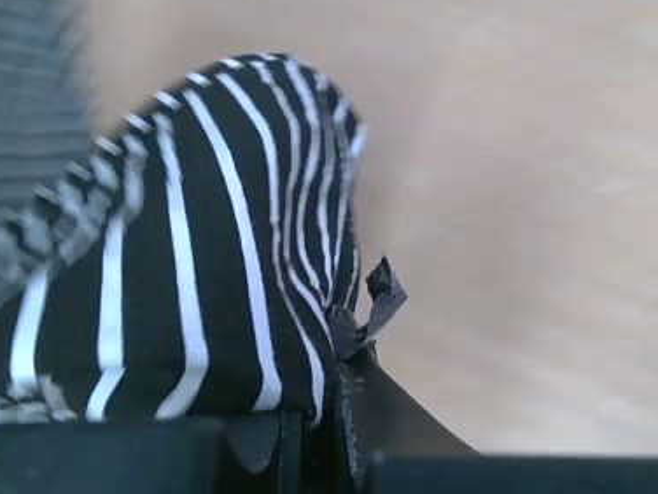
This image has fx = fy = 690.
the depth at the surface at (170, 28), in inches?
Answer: 15.4
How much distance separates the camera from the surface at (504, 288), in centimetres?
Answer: 34.8
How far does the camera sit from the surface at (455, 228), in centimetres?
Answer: 35.6
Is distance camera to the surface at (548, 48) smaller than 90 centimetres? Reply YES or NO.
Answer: YES
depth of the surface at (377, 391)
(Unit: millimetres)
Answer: 95
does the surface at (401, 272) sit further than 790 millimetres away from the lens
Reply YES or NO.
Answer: NO
